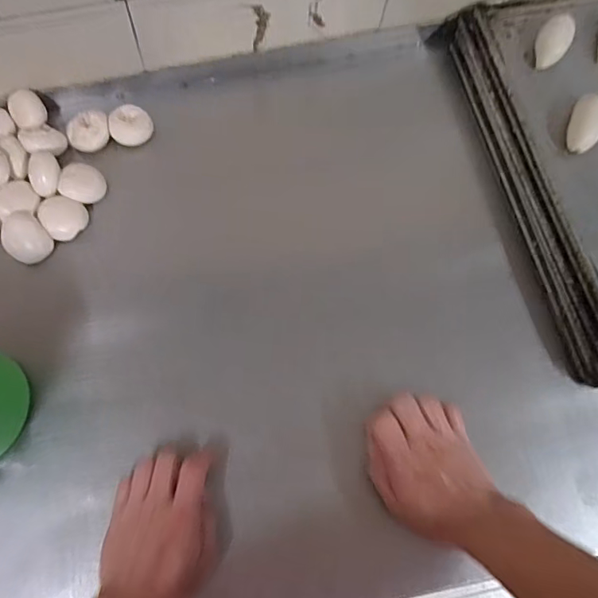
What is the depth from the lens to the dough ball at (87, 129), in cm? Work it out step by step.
Opposite edges: (65, 131), (109, 131)
True size across the line of sight ≈ 5.2 cm
Size in the image = 109 − 65 = 44 px
Focal length ≈ 510 px
Depth = focal length × true size / size in the image = 510 × 5.2 / 44 = 60.3 cm
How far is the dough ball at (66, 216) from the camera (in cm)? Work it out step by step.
Opposite edges: (36, 216), (89, 216)
True size across the line of sight ≈ 6.1 cm
Size in the image = 89 − 36 = 53 px
Depth = focal length × true size / size in the image = 510 × 6.1 / 53 = 58.7 cm
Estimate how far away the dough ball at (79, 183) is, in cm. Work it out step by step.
Opposite edges: (57, 184), (107, 184)
True size across the line of sight ≈ 5.8 cm
Size in the image = 107 − 57 = 50 px
Depth = focal length × true size / size in the image = 510 × 5.8 / 50 = 59.2 cm
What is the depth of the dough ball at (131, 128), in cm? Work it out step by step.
Opposite edges: (107, 125), (154, 125)
True size across the line of sight ≈ 5.7 cm
Size in the image = 154 − 107 = 47 px
Depth = focal length × true size / size in the image = 510 × 5.7 / 47 = 61.9 cm
